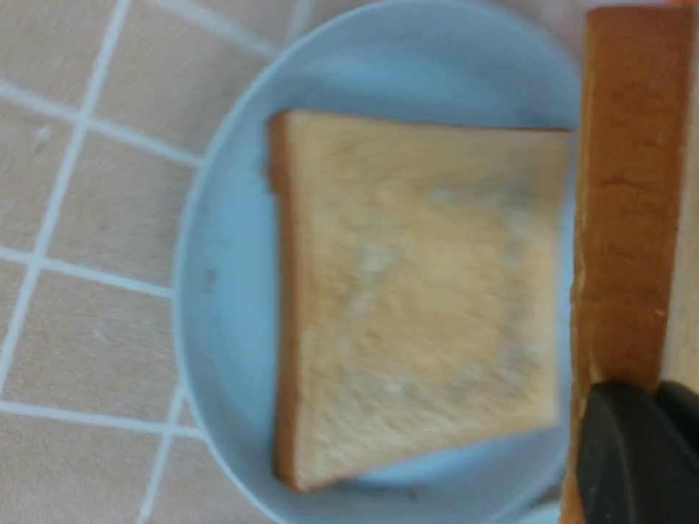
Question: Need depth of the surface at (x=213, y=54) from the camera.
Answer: About 0.202 metres.

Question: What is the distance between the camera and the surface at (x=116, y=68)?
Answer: About 0.189 metres.

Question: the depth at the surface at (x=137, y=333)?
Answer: About 0.198 metres.

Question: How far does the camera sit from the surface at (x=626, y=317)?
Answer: About 0.102 metres.

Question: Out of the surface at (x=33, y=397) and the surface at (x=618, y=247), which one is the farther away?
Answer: The surface at (x=33, y=397).

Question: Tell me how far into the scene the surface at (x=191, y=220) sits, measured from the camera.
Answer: About 0.189 metres.

